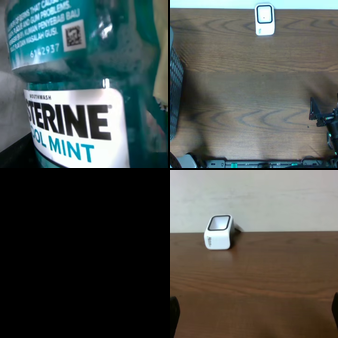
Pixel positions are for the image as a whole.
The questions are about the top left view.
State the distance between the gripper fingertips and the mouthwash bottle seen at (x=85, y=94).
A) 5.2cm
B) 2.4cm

A

